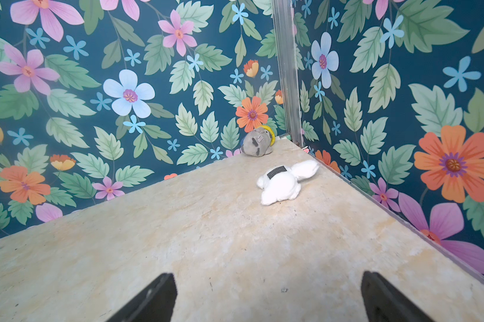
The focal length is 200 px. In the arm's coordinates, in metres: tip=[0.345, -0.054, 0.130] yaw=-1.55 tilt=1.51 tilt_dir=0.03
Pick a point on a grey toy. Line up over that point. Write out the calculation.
Grey toy: pixel (258, 141)
Where the gripper would land: below the image
Gap right in the image ≈ -0.026 m
Gap up in the image ≈ 0.373 m
Image right, in the arm's axes = (cos(yaw), sin(yaw)) = (cos(-1.55), sin(-1.55)) = (0.021, -1.000)
Image up, in the arm's axes = (-sin(yaw), cos(yaw)) = (1.000, 0.021)
Move = gap right × image right + gap up × image up = -0.026 × (0.021, -1.000) + 0.373 × (1.000, 0.021) = (0.372, 0.034) m
Target = tip + move = (0.345, -0.054) + (0.372, 0.034) = (0.717, -0.020) m
Length of the move = √(0.372² + 0.034²) = 0.374 m
Lined up before moving (within 0.02 m)? 0.374 ≥ 0.02, so no
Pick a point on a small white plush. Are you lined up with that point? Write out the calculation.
Small white plush: pixel (284, 182)
Where the gripper would land: below the image
Gap right in the image ≈ 0.018 m
Gap up in the image ≈ 0.216 m
Image right, in the arm's axes = (cos(yaw), sin(yaw)) = (cos(-1.55), sin(-1.55)) = (0.021, -1.000)
Image up, in the arm's axes = (-sin(yaw), cos(yaw)) = (1.000, 0.021)
Move = gap right × image right + gap up × image up = 0.018 × (0.021, -1.000) + 0.216 × (1.000, 0.021) = (0.216, -0.013) m
Target = tip + move = (0.345, -0.054) + (0.216, -0.013) = (0.561, -0.067) m
Length of the move = √(0.216² + (-0.013)²) = 0.216 m
Lined up (within 0.02 m)? 0.216 ≥ 0.02, so no
